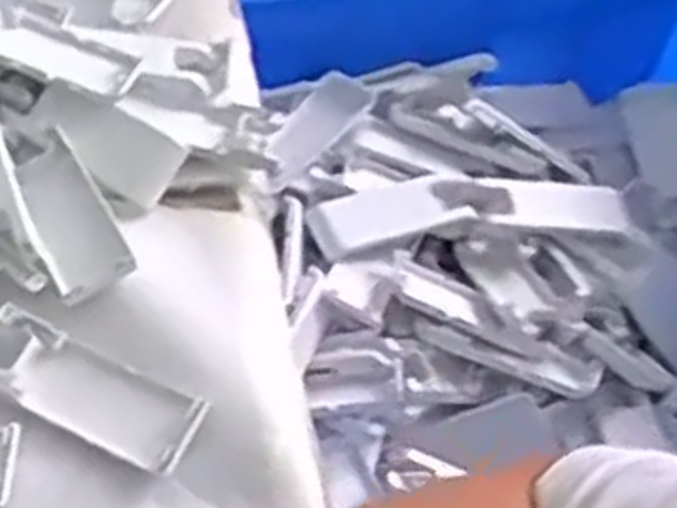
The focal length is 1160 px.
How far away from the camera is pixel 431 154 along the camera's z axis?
0.798 meters

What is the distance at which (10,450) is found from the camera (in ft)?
1.520

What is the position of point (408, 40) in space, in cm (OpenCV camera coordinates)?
(4.4, -14.4, 81.2)

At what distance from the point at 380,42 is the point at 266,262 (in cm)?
28.8

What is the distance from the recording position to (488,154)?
2.618 ft

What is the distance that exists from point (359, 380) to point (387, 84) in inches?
8.66

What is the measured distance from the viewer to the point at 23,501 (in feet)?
1.516

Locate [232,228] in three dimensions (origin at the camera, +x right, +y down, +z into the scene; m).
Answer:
(-0.053, -0.013, 0.575)

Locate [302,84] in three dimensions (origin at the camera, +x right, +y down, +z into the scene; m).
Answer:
(-0.026, -0.113, 0.784)

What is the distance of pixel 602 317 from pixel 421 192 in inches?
5.26

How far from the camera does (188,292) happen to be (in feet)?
1.762

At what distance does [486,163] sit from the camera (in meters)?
0.799

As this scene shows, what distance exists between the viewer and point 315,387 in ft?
2.250

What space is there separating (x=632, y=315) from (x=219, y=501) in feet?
1.255

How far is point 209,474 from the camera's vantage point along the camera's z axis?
1.588 ft

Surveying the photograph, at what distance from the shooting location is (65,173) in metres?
0.548
